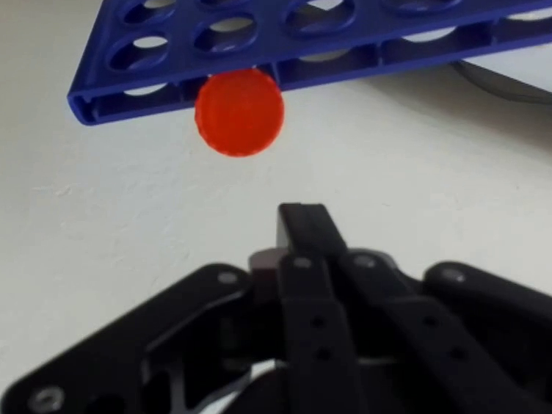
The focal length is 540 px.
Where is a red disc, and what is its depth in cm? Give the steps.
Pixel: (238, 112)
Edges: (195, 121), (284, 106)
Size in the image = √((284 − 195)² + (121 − 106)²) = 90 px
Physical size ≈ 3.1 cm
Depth = focal length × physical size / size in the image = 540 × 3.1 / 90 = 18.6 cm
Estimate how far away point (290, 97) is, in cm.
45.7
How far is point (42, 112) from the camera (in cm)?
34.6
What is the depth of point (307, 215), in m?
0.158
